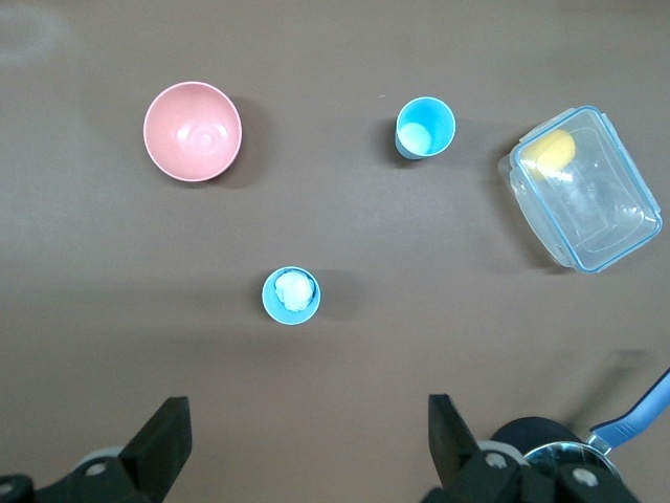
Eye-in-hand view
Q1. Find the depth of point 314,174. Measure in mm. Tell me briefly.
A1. The camera is 601 millimetres from point 314,174.

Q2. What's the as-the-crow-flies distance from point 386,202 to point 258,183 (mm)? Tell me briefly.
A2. Approximately 193 millimetres.

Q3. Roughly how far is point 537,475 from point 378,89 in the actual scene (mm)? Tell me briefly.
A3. About 574 millimetres, straight-line.

